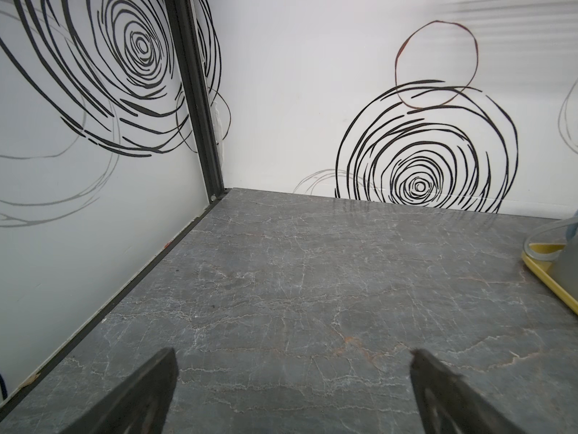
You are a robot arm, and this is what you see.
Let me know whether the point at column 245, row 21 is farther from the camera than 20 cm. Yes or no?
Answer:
Yes.
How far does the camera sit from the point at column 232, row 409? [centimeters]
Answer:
It's about 19.2 cm away.
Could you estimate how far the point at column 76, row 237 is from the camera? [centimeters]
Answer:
Roughly 30.2 cm from the viewpoint.
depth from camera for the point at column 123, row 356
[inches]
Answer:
Estimated at 9.1 in.
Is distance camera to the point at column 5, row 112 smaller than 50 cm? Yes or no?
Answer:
Yes.
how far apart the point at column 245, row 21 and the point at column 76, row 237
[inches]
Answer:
roughly 16.3 in
